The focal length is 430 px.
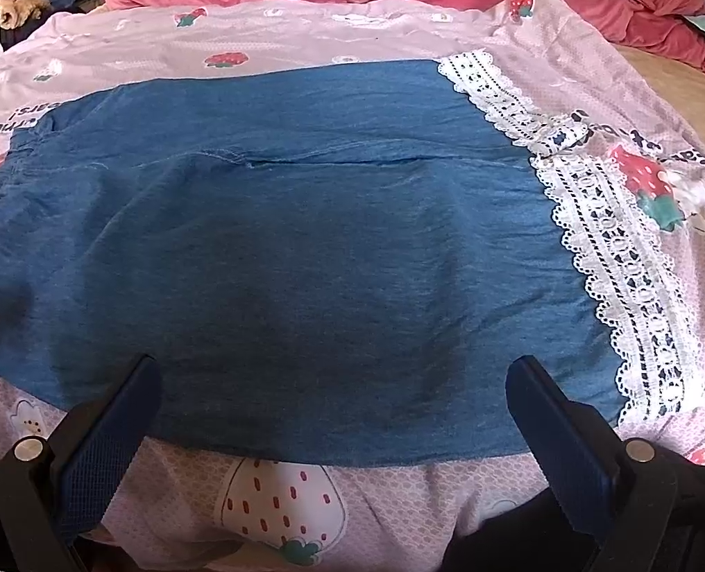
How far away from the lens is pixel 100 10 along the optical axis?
851mm

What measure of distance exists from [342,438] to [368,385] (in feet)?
0.085

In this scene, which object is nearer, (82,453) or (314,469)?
(82,453)

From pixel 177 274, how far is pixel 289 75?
286mm

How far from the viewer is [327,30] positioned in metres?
0.552

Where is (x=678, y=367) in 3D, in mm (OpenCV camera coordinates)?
(173, 48, 175)

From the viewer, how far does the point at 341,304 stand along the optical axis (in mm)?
201

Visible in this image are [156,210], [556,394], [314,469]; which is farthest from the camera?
[156,210]

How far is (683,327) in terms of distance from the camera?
0.188 m

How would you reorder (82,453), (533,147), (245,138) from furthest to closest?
1. (533,147)
2. (245,138)
3. (82,453)

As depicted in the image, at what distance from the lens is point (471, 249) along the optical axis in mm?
220

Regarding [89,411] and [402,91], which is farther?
[402,91]

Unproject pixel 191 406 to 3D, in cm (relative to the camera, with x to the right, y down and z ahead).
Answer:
(-6.8, 5.3, 17.0)

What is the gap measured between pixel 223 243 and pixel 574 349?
18.9cm

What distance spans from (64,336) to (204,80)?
0.981 ft

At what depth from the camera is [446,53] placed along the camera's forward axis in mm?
481

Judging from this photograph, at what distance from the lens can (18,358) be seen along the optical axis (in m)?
0.170

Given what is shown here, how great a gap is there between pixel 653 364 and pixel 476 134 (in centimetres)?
24.6

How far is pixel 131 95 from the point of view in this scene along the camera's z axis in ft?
1.103

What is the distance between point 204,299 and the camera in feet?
0.649

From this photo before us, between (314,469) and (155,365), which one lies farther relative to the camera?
(314,469)

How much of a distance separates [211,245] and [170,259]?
0.078ft

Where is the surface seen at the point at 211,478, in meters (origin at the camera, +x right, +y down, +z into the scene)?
(-0.061, 0.087, 0.170)
